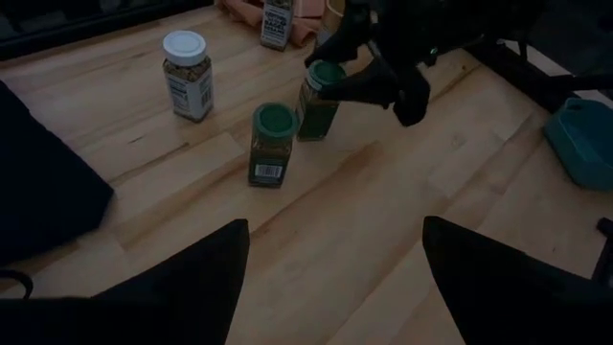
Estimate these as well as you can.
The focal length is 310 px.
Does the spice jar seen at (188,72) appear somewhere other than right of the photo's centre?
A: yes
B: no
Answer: A
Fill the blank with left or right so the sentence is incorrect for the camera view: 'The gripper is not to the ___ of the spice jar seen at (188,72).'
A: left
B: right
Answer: B
